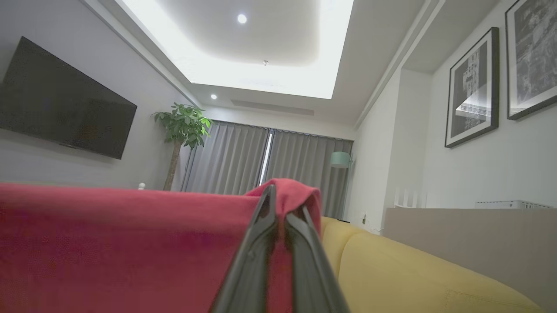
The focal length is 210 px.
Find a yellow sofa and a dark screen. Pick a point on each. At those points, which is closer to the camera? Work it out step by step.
Yellow sofa: at (413, 269), depth: about 63.9 cm
Dark screen: at (65, 113), depth: about 190.5 cm
Depths: 63.9 < 190.5
Closer to the camera: yellow sofa
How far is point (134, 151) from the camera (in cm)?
282.5
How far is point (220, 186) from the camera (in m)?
3.919
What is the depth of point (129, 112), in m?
2.580
